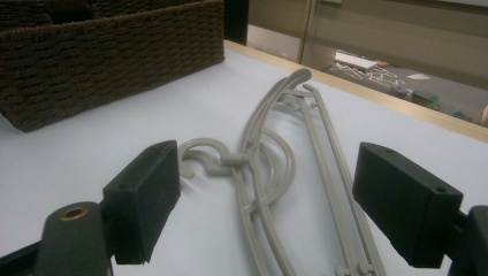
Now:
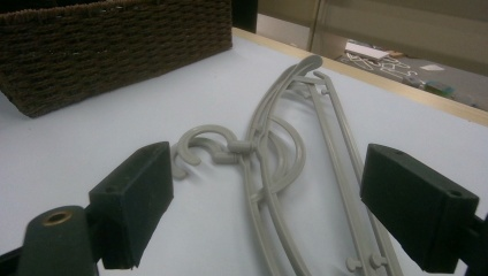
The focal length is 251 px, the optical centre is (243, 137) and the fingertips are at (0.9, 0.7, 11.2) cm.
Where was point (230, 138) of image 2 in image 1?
[223, 151]
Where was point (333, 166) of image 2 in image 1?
[322, 176]
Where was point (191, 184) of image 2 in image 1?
[185, 196]
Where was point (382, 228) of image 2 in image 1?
[369, 236]
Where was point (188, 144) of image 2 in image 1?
[182, 156]
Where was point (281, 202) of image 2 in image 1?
[272, 213]
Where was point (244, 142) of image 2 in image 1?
[237, 154]
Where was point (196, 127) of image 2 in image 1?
[190, 140]
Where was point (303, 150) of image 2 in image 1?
[293, 161]
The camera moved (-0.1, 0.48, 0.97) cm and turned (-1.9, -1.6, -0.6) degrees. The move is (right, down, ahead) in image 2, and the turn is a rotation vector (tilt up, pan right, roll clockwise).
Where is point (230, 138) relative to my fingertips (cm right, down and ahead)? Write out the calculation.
Same point in image 1: (223, 151)
Lens distortion: small
Corrected for the turn = (223, 151) rotated by (1.9, 1.6, 0.6) degrees = (230, 142)
Disparity in y = 142 - 138 = 4 px, too small to triangulate
Depth ≈ 28.2 cm
Right of the camera = (x - centre x) * depth / focal length = (230 - 243) * 28.2 / 251 = -1.5 cm
Down from the camera = (y - centre y) * depth / focal length = (138 - 137) * 28.2 / 251 = 0.1 cm
Offset = (right, down, depth) - fingertips = (-1.5, 0.1, 28.2) - (0.9, 0.7, 11.2) = (-2.4, -0.6, 17.0) cm
If I closed now, would that point be between the fingertips? no
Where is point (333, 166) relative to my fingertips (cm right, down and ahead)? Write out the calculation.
Same point in image 1: (322, 176)
Lens distortion: small
Corrected for the turn = (322, 176) rotated by (1.9, 1.6, 0.6) degrees = (329, 169)
Disparity in x = 329 - 333 = -4 px, too small to triangulate
Depth ≈ 26.2 cm
Right of the camera = (x - centre x) * depth / focal length = (333 - 243) * 26.2 / 251 = 9.4 cm
Down from the camera = (y - centre y) * depth / focal length = (166 - 137) * 26.2 / 251 = 3.0 cm
Offset = (right, down, depth) - fingertips = (9.4, 3.0, 26.2) - (0.9, 0.7, 11.2) = (8.5, 2.3, 15.0) cm
If I closed now, would that point be between the fingertips? no
